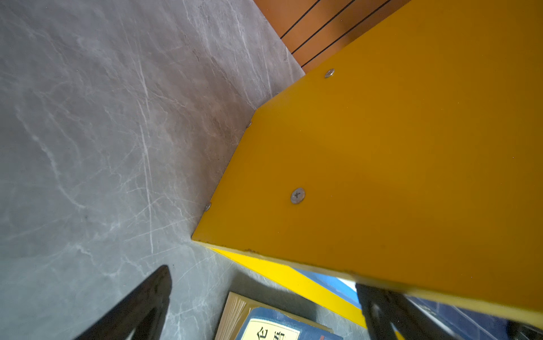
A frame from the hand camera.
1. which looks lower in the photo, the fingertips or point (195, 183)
In the photo, the fingertips appear lower than point (195, 183).
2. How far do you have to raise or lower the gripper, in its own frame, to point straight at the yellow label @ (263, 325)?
Move 15.9 centimeters down.
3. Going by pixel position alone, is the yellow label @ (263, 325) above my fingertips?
No.
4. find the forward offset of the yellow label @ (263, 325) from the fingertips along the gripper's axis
About 5.7 centimeters along the axis.
